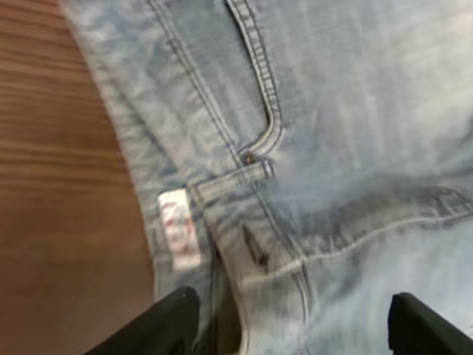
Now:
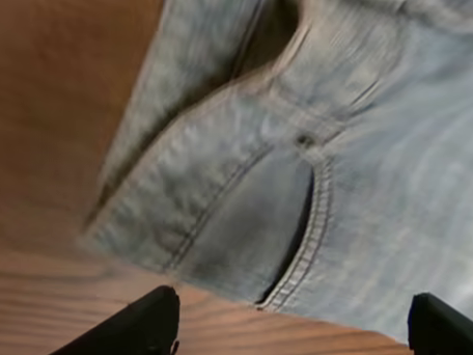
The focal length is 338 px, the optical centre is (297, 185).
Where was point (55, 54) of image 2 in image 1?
[25, 236]
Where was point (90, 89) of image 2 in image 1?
[55, 253]
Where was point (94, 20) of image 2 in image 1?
[50, 205]
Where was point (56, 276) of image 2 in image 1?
out of view
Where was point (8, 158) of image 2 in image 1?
out of view
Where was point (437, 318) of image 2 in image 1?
on the gripper
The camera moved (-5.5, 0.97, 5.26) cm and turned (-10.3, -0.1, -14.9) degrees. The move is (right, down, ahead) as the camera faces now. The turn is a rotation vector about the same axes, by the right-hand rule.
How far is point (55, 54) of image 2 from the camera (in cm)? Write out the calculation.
Same point in image 1: (25, 236)
Lens distortion: small
With the camera's turn undone = (25, 236) rotated by (10.3, 0.1, 14.9) degrees = (28, 104)
Parallax in y = 104 - 54 = 50 px
Pixels from centre = 104 - 185 = -81 px
Depth = (focal length · move down - pixels from centre · move ahead) / parallax = (338 · 0.97 - (-81) · 5.26) / 50 = (327.86 - (-426.06)) / 50 = 753.92 / 50 = 15.1 cm
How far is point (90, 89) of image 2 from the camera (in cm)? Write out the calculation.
Same point in image 1: (55, 253)
Lens distortion: small
With the camera's turn undone = (55, 253) rotated by (10.3, 0.1, 14.9) degrees = (55, 128)
Parallax in y = 128 - 89 = 39 px
Pixels from centre = 128 - 185 = -57 px
Depth = (focal length · move down - pixels from centre · move ahead) / parallax = (338 · 0.97 - (-57) · 5.26) / 39 = (327.86 - (-299.82)) / 39 = 627.68 / 39 = 16.1 cm
